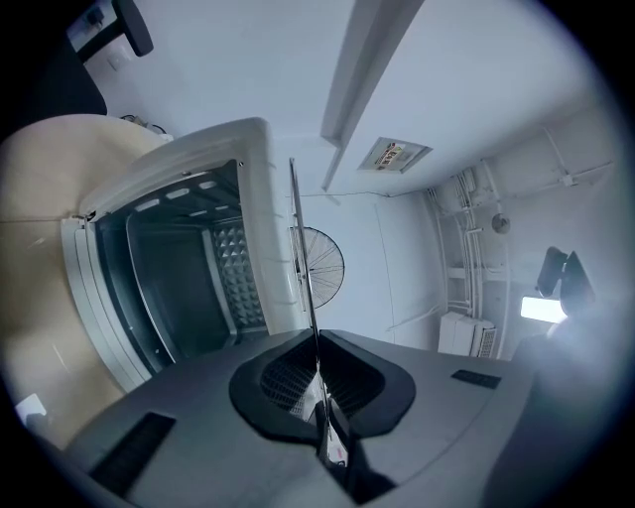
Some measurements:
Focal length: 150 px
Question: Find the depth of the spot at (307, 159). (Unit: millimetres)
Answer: Roughly 1111 mm.

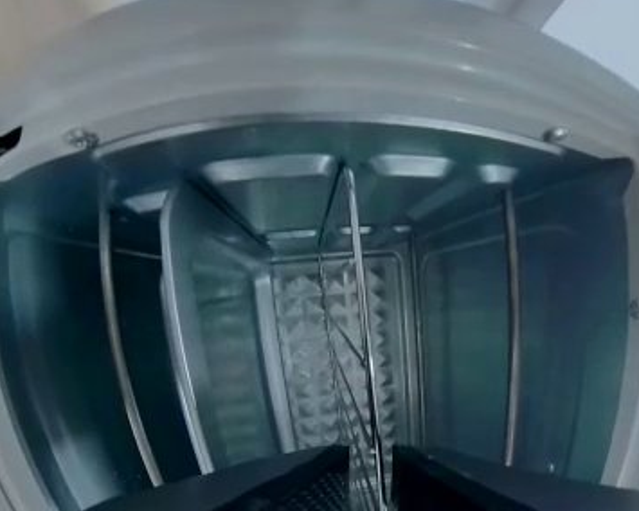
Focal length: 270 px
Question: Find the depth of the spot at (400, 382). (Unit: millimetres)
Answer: Roughly 278 mm.

